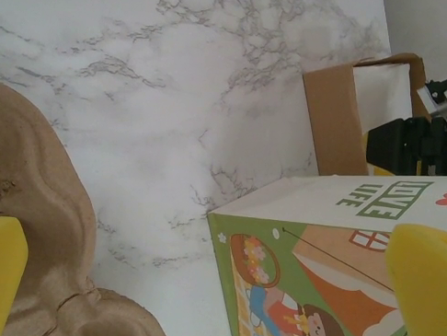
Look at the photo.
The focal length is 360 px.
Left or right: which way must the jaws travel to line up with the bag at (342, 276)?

Right

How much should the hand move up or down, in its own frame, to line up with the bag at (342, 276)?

10.4 centimetres down

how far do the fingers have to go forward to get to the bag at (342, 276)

7.0 centimetres

